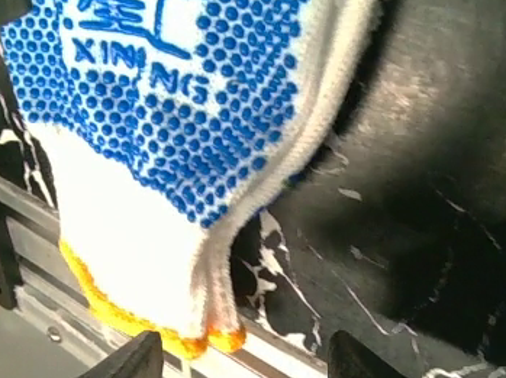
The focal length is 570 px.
1. How much do the fingers need to go left or right to get in line with the glove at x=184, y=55, in mm? No need to be exact. Use signs: + is right.
-14
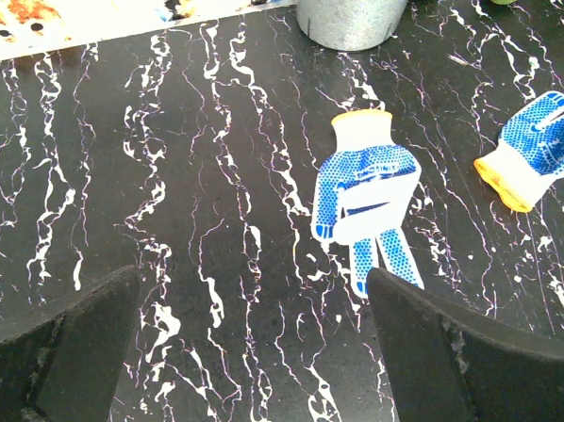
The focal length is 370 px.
2. How much do the fingers need to go left or right to get in line with the grey metal bucket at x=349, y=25, in mm? No need to be exact. Count right as positive.
115
